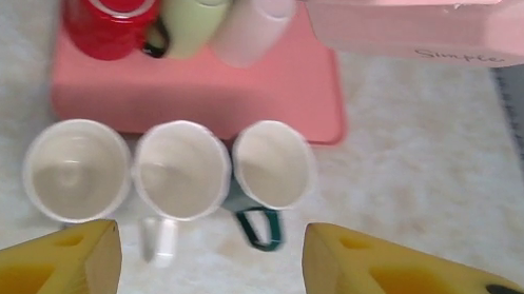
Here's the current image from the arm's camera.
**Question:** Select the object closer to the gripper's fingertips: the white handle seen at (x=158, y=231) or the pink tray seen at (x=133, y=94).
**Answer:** The white handle

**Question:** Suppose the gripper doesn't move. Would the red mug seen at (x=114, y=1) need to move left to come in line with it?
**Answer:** No

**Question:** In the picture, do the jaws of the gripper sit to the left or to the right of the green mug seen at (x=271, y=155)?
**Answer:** Left

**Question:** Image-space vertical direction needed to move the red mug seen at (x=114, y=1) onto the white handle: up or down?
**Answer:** Down

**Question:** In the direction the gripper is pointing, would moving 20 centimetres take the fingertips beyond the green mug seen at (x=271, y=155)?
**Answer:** No

